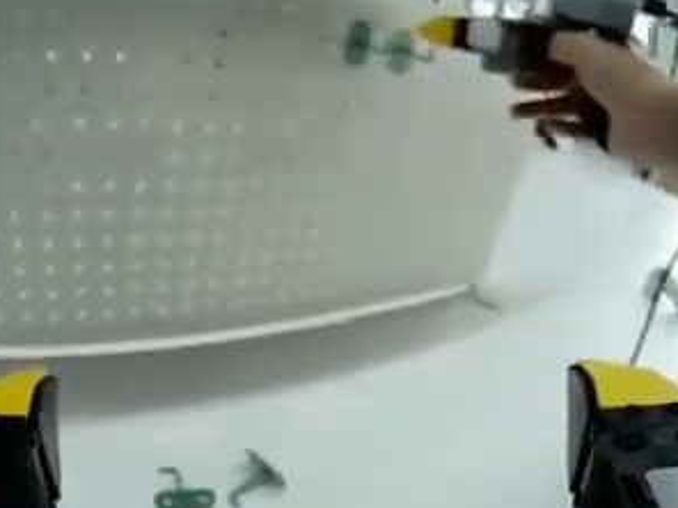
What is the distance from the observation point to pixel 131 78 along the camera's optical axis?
317 mm

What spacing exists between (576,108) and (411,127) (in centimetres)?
19.6

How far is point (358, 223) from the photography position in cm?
51.8

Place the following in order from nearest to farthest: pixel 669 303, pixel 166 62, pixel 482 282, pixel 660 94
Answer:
1. pixel 660 94
2. pixel 166 62
3. pixel 482 282
4. pixel 669 303

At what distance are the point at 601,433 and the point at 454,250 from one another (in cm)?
57.8

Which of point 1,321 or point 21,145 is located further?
point 1,321

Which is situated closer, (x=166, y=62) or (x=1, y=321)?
(x=166, y=62)

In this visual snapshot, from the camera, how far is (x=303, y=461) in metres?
0.391

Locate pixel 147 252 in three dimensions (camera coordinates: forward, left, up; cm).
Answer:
(40.2, 16.5, -0.4)

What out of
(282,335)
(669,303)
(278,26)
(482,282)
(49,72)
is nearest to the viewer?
(49,72)

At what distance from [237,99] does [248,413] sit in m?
0.275

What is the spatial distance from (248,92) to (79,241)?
0.189m

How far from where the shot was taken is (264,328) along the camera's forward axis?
527 mm

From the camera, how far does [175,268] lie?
42.7 centimetres

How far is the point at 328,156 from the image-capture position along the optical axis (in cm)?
45.2

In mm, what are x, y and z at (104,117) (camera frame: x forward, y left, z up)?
(321, 175, 95)

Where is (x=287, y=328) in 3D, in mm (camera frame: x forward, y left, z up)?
(542, 56, -85)

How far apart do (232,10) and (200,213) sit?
0.175 metres

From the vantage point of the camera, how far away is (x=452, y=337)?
1.956 feet

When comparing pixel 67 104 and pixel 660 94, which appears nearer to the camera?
pixel 660 94

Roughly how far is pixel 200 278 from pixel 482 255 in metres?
0.420

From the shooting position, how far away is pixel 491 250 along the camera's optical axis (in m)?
0.704

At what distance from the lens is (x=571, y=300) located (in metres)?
0.733
